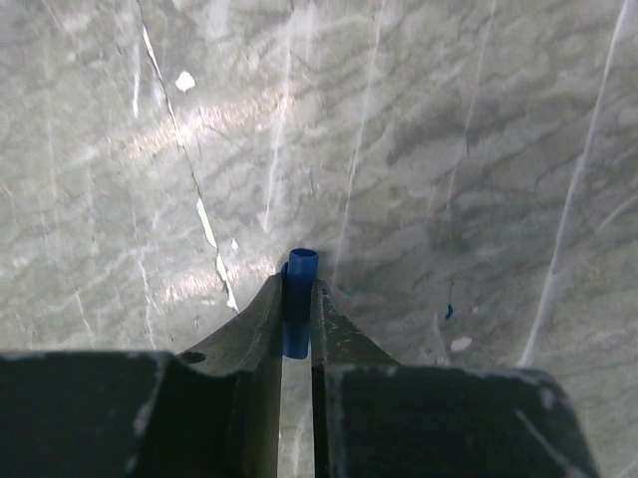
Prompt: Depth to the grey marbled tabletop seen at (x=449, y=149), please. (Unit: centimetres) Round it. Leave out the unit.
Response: 13

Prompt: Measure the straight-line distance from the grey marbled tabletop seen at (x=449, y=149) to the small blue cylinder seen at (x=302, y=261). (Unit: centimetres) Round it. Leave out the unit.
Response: 6

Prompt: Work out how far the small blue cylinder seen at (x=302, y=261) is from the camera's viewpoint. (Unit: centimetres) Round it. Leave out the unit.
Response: 14

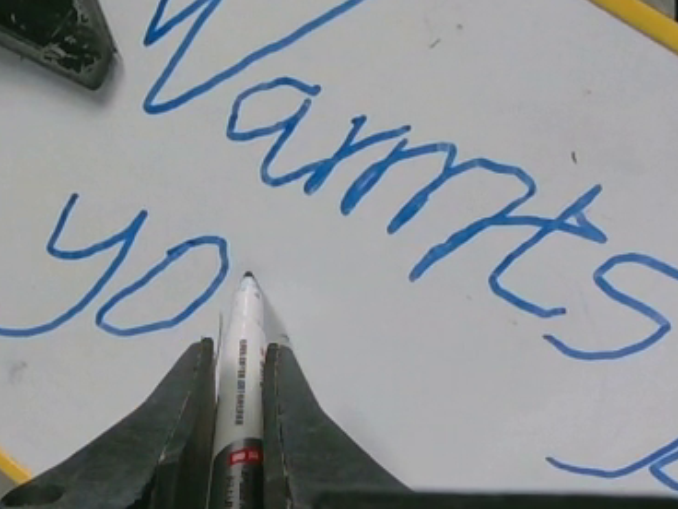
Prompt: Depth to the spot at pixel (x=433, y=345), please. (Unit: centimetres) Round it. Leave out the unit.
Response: 19

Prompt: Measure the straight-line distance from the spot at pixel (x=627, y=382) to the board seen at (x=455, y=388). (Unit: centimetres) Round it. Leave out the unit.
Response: 4

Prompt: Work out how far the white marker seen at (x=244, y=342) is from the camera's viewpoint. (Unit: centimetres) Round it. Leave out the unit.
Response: 16

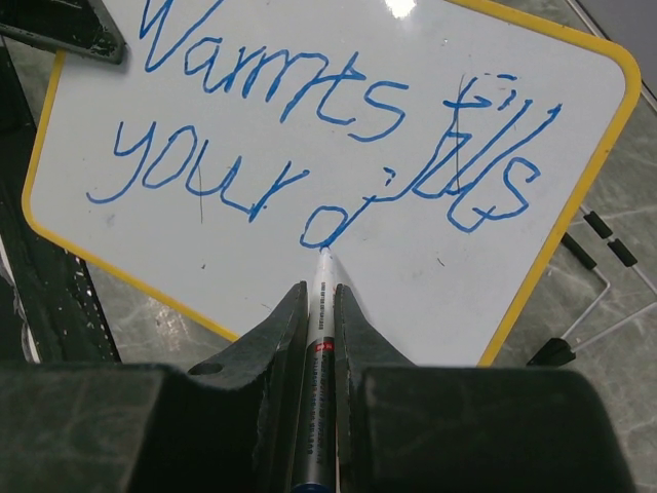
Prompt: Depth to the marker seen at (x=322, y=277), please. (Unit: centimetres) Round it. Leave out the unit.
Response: 16

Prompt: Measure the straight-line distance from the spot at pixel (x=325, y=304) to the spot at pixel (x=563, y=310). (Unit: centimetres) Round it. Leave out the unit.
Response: 40

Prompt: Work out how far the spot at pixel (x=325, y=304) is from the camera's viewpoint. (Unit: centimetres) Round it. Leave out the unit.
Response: 14

